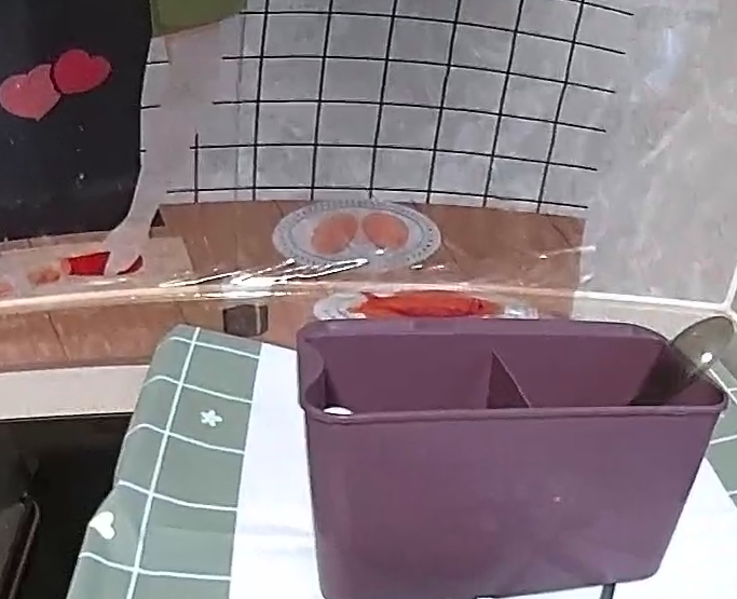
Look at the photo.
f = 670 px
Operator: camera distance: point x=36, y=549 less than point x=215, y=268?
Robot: yes
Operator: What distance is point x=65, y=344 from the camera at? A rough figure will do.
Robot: approx. 48cm
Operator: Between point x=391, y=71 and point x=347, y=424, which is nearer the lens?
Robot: point x=347, y=424
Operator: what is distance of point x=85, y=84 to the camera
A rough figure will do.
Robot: approx. 42cm
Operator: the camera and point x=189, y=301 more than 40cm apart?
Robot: yes
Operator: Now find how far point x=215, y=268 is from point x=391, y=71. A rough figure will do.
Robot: approx. 18cm
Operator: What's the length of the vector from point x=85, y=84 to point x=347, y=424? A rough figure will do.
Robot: approx. 33cm
